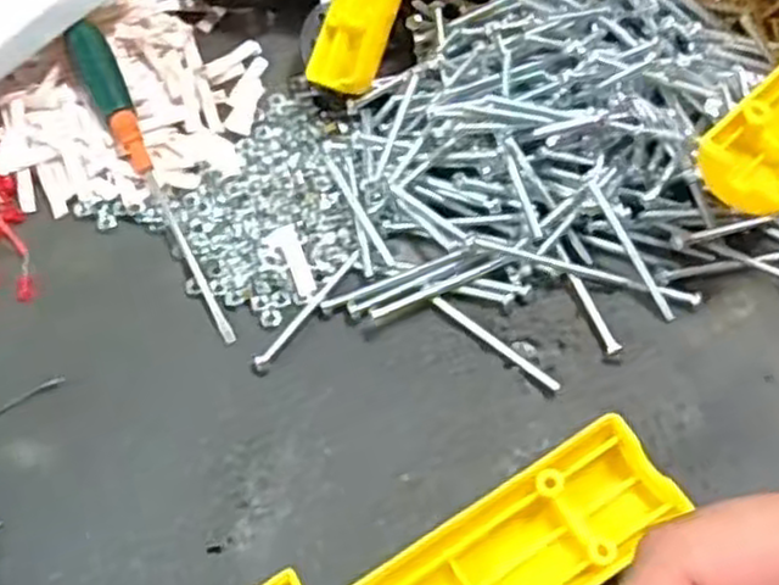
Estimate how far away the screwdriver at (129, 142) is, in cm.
33.6
